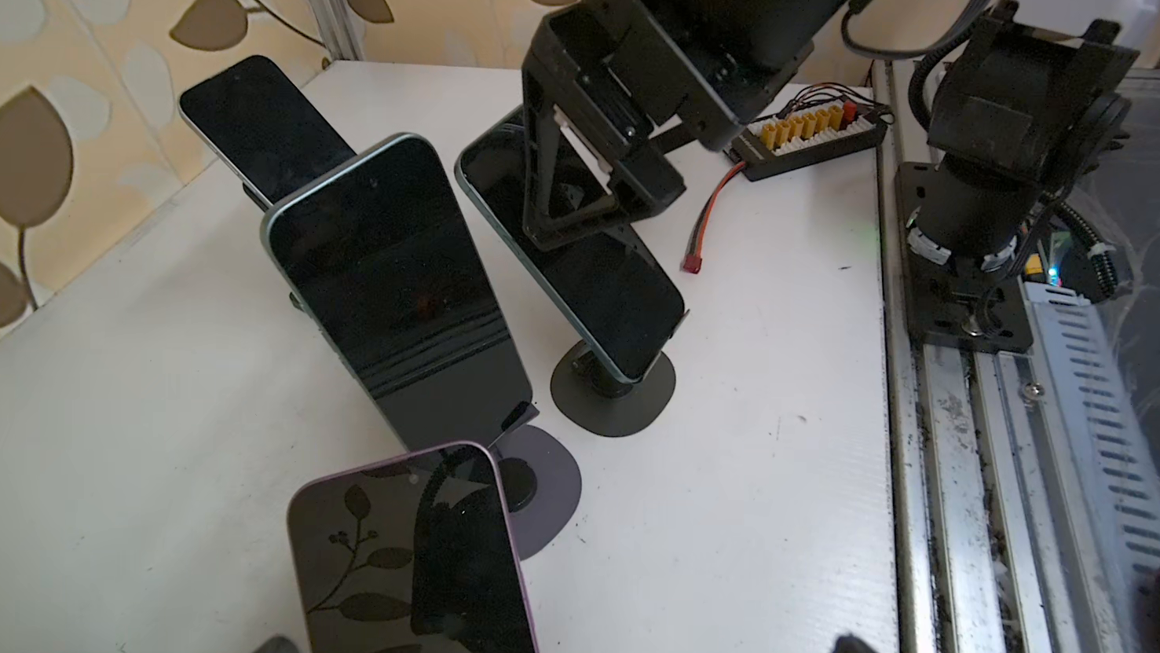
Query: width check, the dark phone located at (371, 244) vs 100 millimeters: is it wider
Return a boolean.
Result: False
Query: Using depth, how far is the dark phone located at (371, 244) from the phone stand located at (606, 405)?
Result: 192 millimeters
